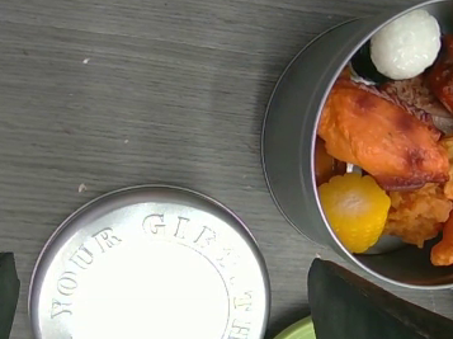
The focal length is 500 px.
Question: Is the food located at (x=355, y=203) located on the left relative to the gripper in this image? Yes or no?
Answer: no

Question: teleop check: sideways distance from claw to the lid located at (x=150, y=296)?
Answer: 0.008 m left.

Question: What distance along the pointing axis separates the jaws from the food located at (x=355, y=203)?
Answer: Looks like 0.075 m.

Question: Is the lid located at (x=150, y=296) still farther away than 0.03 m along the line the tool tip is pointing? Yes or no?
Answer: yes

